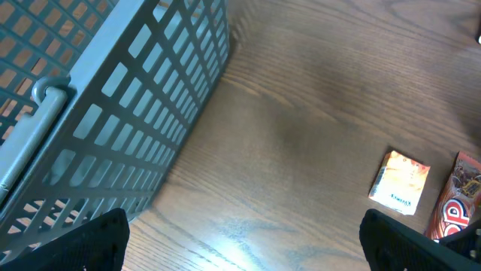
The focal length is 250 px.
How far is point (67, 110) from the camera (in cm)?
13.2
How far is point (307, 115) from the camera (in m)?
0.400
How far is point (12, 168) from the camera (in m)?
0.119
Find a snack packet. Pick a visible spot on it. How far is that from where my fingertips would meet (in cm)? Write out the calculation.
Where the fingertips would meet: at (239, 222), depth ≈ 9.5 cm
Snack packet: at (396, 190), depth ≈ 32.8 cm
Ahead = object depth − fingertip depth = 32.8 − 9.5 = 23.3 cm
Right of the fingertips ≈ 21.0 cm
Down from the fingertips ≈ 4.1 cm
Distance = √(ahead² + right² + down²) = √(23.3² + 21.0² + 4.1²) = 31.6 cm
